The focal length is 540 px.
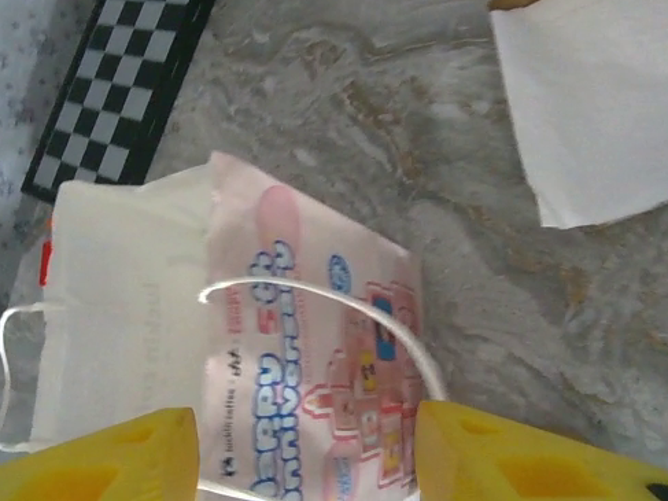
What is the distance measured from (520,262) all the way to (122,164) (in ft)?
1.534

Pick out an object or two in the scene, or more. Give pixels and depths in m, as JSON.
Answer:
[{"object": "chequered board", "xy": [120, 76], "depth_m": 0.674}]

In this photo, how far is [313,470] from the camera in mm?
278

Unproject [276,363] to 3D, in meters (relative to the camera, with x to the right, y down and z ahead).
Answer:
(-0.028, 0.054, 0.260)

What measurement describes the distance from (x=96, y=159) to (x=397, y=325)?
48.0 centimetres

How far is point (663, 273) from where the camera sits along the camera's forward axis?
423 millimetres

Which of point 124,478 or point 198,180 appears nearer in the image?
point 124,478

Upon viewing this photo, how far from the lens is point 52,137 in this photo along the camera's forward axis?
2.321ft

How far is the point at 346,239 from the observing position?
0.356m

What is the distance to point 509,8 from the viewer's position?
472mm

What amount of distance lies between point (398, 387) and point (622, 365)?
0.174 meters

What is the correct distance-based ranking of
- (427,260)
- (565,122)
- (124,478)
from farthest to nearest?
(427,260) > (565,122) > (124,478)

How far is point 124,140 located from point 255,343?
1.615 feet

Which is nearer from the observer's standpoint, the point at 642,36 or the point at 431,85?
the point at 642,36

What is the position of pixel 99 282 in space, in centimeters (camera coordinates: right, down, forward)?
(-13.3, 1.8, 29.5)

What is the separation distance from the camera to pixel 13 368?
713mm

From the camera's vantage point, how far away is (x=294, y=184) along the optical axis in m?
0.578

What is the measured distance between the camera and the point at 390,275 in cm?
42.4
